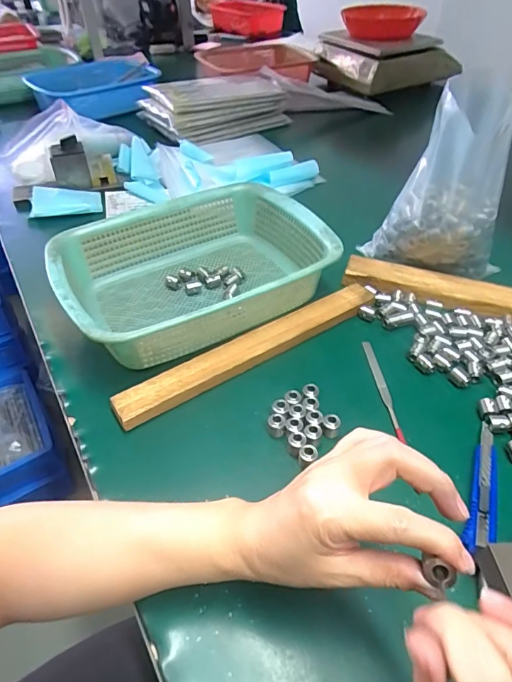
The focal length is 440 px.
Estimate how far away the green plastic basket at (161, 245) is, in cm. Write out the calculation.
Edges: (64, 311), (333, 232)
True size ≈ 32.5 cm
Apparent size = sqrt((333 - 64)^2 + (311 - 232)^2) = 280 px
Distance from the camera = focal length * true size / apparent size = 440 * 32.5 / 280 = 51.1 cm
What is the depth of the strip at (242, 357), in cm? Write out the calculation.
Edges: (115, 416), (368, 290)
True size ≈ 29.6 cm
Apparent size = sqrt((368 - 115)^2 + (416 - 290)^2) = 283 px
Distance from the camera = focal length * true size / apparent size = 440 * 29.6 / 283 = 46.0 cm
